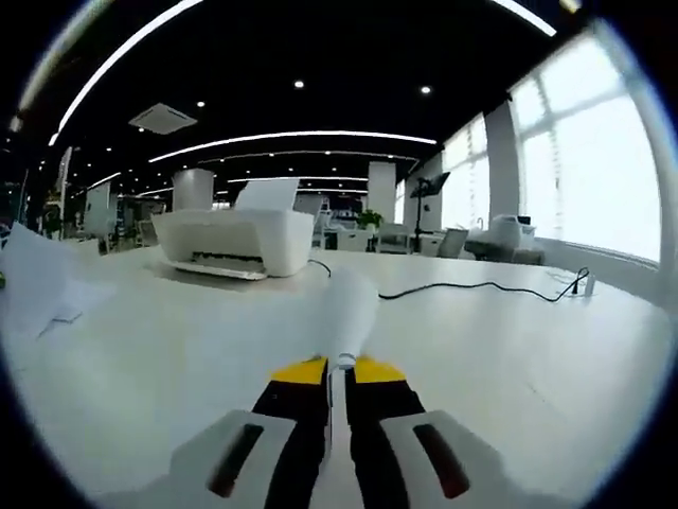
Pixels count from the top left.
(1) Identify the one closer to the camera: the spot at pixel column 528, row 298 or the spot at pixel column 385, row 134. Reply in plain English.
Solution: The spot at pixel column 528, row 298, by the look of it.
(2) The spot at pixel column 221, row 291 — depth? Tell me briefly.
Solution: Roughly 0.369 metres from the viewpoint.
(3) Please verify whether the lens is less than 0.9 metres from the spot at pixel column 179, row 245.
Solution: Yes
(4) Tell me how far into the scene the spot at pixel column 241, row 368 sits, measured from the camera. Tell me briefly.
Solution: Roughly 0.168 metres from the viewpoint.
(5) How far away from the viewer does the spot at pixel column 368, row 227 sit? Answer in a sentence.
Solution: It's 3.600 metres away.
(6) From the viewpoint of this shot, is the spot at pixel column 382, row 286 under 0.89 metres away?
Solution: Yes
